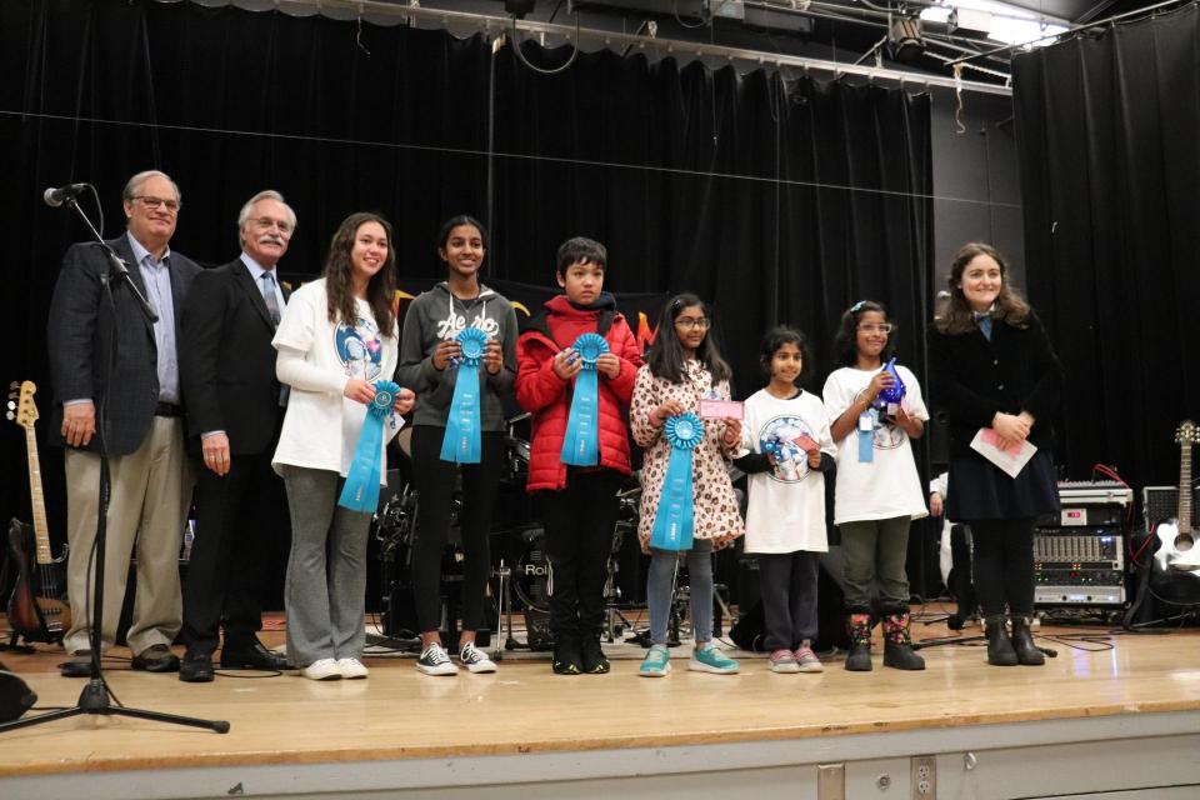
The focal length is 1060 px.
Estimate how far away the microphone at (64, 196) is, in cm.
241.7
